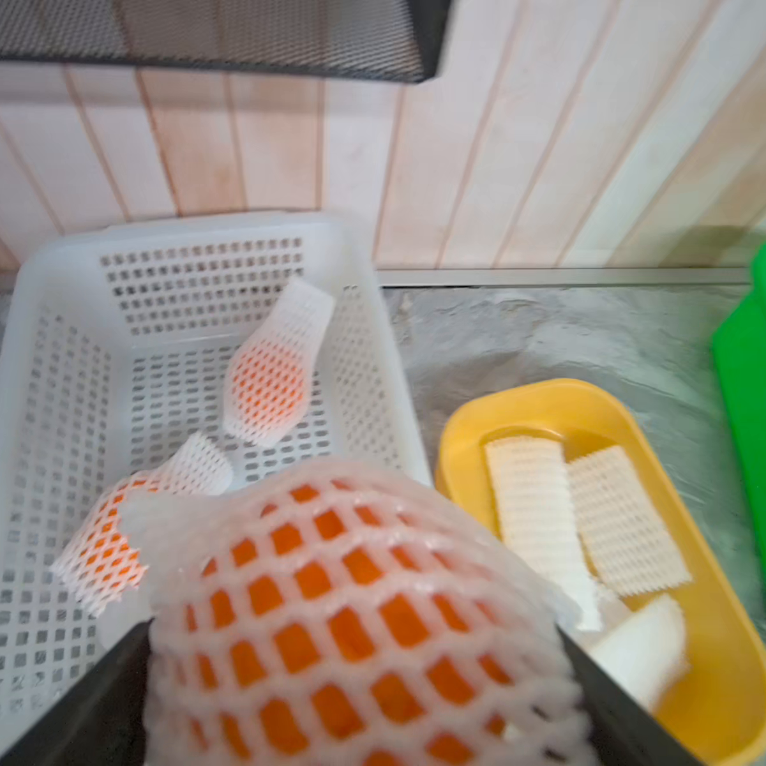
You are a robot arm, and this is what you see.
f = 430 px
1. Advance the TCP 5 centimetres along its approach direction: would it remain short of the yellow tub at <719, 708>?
yes
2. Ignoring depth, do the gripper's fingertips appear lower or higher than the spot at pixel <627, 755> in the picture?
higher
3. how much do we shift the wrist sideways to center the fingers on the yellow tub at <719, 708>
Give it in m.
right by 0.25 metres
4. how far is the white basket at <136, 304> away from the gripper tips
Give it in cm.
about 35 centimetres
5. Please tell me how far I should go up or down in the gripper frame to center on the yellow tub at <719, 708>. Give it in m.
down by 0.21 metres
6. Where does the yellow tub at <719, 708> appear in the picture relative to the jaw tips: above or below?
below
